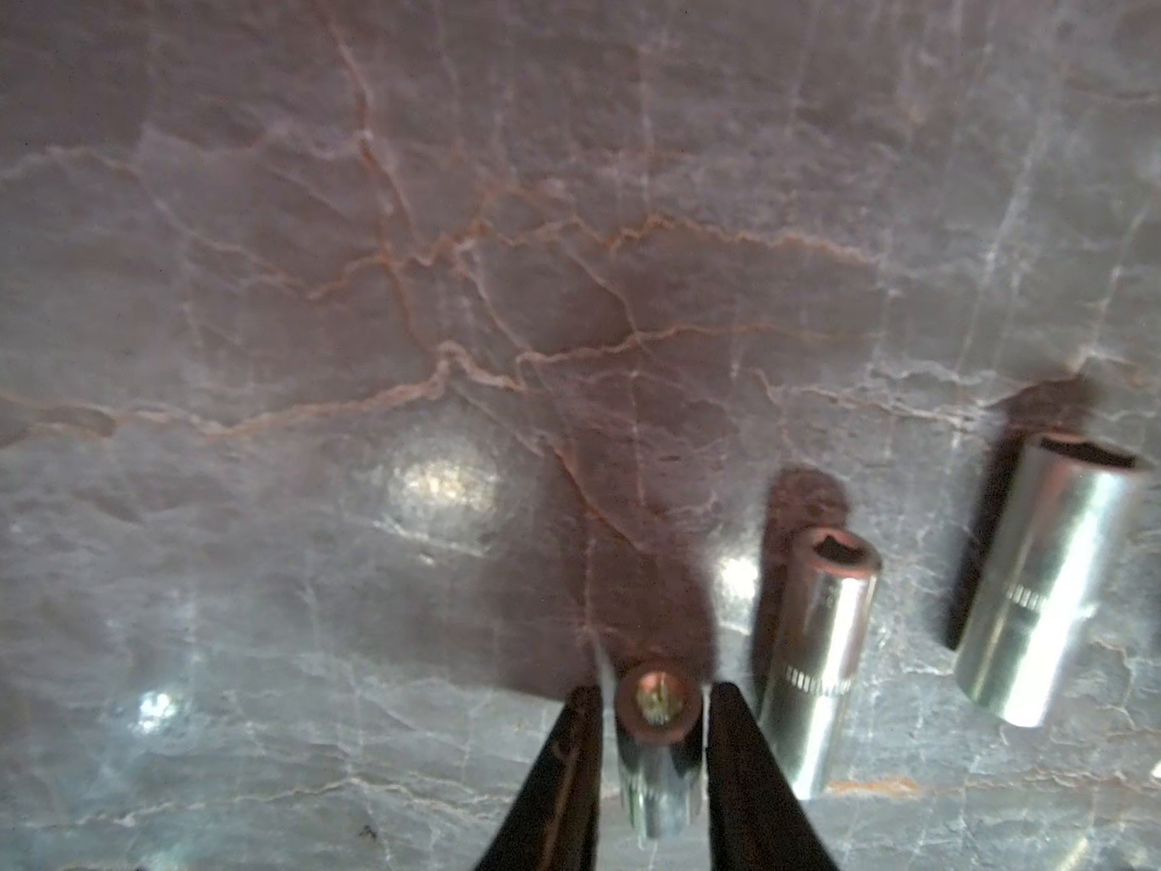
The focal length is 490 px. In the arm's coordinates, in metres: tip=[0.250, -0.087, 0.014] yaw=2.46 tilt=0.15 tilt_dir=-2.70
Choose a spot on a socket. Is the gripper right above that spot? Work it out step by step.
Socket: at (657, 753)
Spot straight below the gripper: (655, 708)
Error right in the image ≈ -0.001 m
Error up in the image ≈ 0.001 m
Image right, in the arm's axes = (cos(yaw), sin(yaw)) = (cos(2.46), sin(2.46)) = (-0.777, 0.630)
Image up, in the arm's axes = (-sin(yaw), cos(yaw)) = (-0.630, -0.777)
Move = error right × image right + error up × image up = -0.001 × (-0.777, 0.630) + 0.001 × (-0.630, -0.777) = (0.000, -0.001) m
Target = tip + move = (0.250, -0.087) + (0.000, -0.001) = (0.250, -0.088) m
Length of the move = √(0.000² + (-0.001)²) = 0.001 m
Lined up (within 0.02 m)? 0.001 < 0.02, so yes
